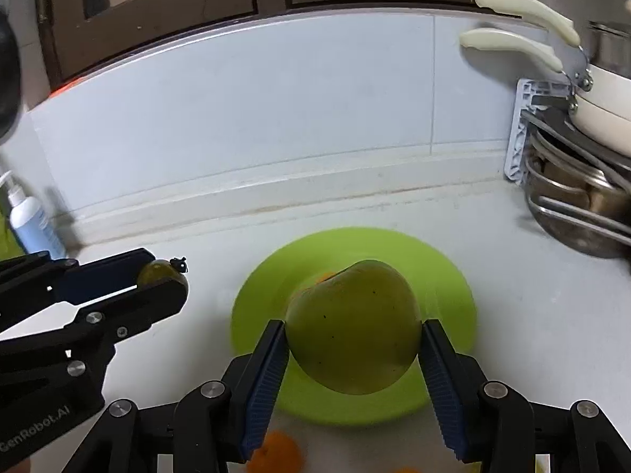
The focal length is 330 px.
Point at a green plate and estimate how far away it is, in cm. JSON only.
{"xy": [442, 291], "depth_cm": 30.0}
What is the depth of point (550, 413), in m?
0.065
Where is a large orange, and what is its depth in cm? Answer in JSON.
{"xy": [279, 462], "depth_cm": 17.3}
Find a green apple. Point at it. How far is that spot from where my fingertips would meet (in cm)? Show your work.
Where the fingertips would meet: at (355, 329), depth ≈ 12.9 cm
Green apple: at (353, 329), depth ≈ 9.8 cm
Forward = object depth - fingertip depth = 9.8 - 12.9 = -3.1 cm
Right of the fingertips ≈ -0.1 cm
Down from the fingertips ≈ -0.9 cm
Straight-line distance = √(forward² + right² + down²) = √((-3.1)² + (-0.1)² + (-0.9)²) = 3.2 cm
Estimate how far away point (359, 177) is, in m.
0.443
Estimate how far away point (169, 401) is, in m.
0.233
